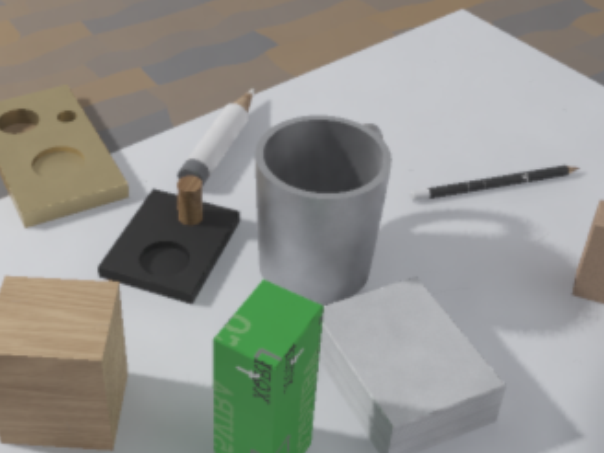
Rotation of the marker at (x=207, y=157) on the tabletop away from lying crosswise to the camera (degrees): 71 degrees
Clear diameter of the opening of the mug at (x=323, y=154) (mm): 63 mm
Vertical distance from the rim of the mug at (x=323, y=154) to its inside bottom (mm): 76 mm
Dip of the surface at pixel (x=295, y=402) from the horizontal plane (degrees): 90 degrees
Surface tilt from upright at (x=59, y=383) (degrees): 0 degrees
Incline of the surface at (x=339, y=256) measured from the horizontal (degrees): 87 degrees
